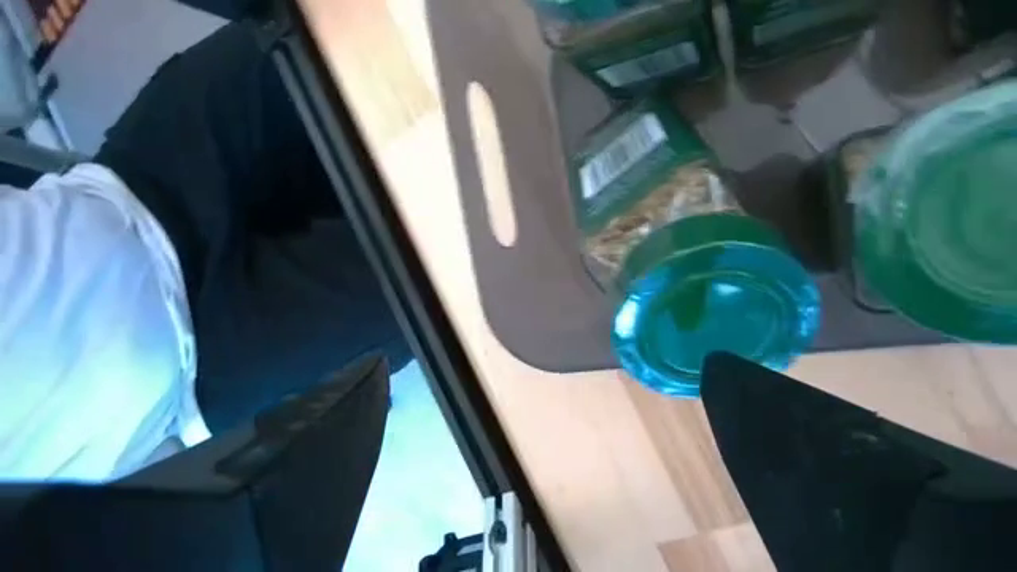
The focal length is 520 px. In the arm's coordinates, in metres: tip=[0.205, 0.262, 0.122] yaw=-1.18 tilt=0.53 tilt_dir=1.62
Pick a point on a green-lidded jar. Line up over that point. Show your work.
Green-lidded jar: pixel (704, 278)
Going straight down, the gripper lands at: (676, 281)
Error right in the picture ≈ 0.025 m
Error up in the picture ≈ 0.018 m
Picture right, in the arm's axes = (cos(yaw), sin(yaw)) = (cos(-1.18), sin(-1.18)) = (0.381, -0.925)
Picture up, in the arm's axes = (-sin(yaw), cos(yaw)) = (0.925, 0.381)
Move = error right × picture right + error up × picture up = 0.025 × (0.381, -0.925) + 0.018 × (0.925, 0.381) = (0.026, -0.016) m
New position = tip + move = (0.205, 0.262) + (0.026, -0.016) = (0.231, 0.246) m
Length of the move = √(0.026² + (-0.016)²) = 0.031 m
Already lined up (within 0.02 m)? 0.031 ≥ 0.02, so no
